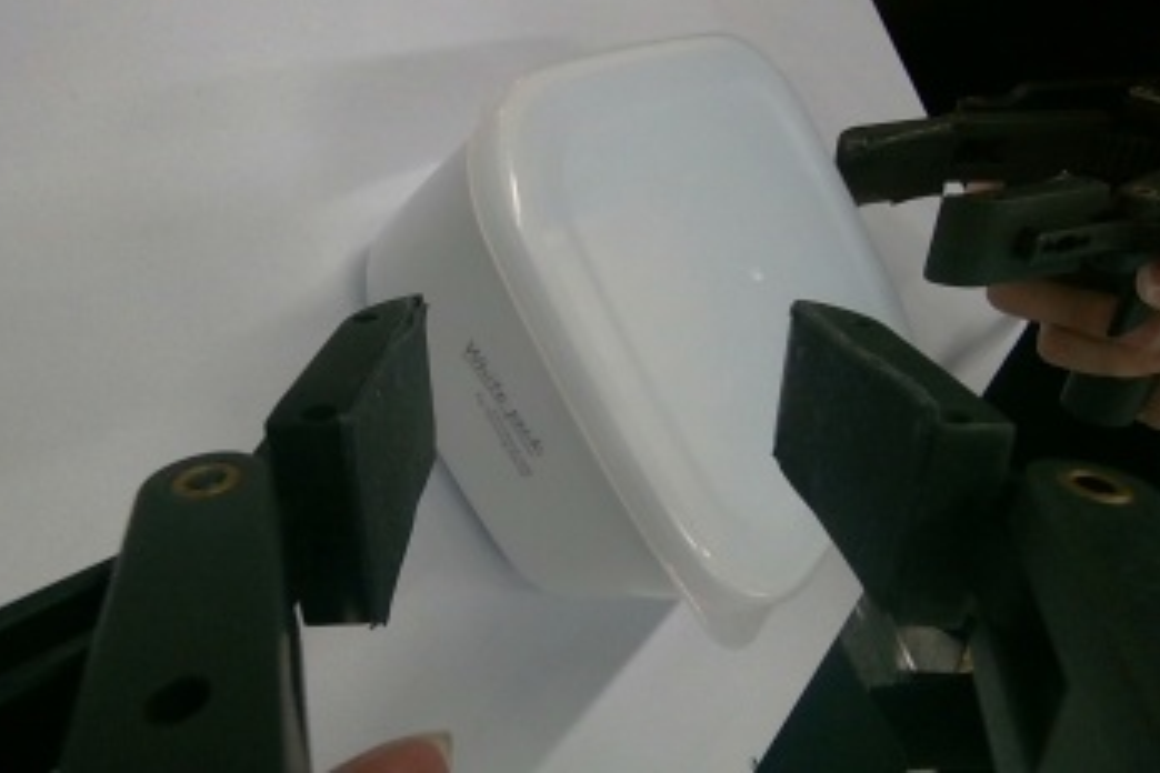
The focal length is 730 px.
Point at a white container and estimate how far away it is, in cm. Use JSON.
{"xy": [611, 244], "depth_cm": 13.3}
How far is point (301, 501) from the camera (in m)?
0.08
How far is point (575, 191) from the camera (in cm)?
13.0
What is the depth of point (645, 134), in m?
0.15
